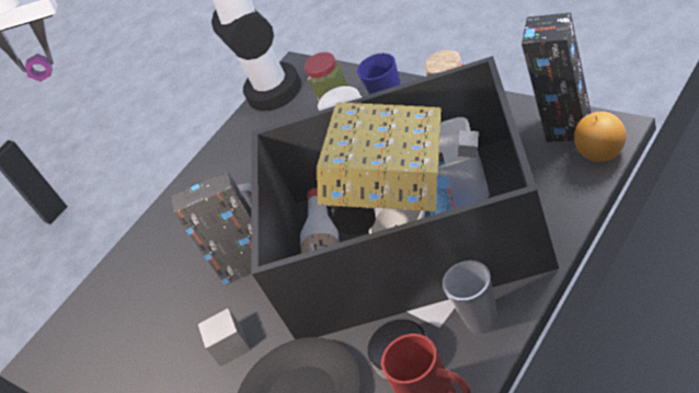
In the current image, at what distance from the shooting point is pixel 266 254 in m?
1.311

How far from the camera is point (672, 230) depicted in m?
0.781

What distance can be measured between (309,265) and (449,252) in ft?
0.632

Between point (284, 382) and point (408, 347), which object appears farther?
point (284, 382)

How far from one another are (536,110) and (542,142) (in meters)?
0.082

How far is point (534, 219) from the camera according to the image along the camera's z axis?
3.997ft

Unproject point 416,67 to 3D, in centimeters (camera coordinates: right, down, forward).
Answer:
(21.8, -41.8, 293.7)

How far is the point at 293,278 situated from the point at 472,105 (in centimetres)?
41.9

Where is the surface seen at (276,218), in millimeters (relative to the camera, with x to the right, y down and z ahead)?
(-112, 34, 1419)

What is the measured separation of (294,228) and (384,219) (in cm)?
18.7

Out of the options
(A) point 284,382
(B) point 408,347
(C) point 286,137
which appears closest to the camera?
(B) point 408,347

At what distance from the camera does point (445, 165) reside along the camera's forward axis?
4.450 feet

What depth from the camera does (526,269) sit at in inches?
50.79

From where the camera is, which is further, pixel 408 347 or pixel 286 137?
pixel 286 137

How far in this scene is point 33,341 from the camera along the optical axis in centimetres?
155.8

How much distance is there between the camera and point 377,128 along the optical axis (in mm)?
1316

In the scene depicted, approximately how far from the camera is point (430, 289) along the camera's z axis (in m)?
1.303
